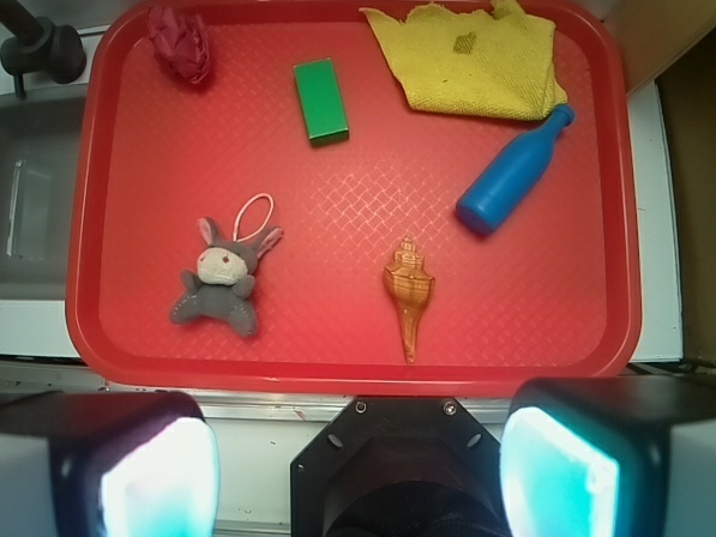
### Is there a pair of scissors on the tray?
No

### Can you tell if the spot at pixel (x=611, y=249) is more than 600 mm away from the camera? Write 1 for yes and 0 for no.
0

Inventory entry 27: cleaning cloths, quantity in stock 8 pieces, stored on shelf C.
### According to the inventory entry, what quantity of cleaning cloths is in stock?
The inventory entry lists 8 pieces in stock.

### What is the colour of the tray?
Red

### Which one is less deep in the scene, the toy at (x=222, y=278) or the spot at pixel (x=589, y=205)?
the toy at (x=222, y=278)

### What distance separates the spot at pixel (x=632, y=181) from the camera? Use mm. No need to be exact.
It's roughly 301 mm from the lens.

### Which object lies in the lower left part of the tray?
A plush donkey toy

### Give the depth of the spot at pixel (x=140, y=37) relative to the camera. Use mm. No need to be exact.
Close to 327 mm.

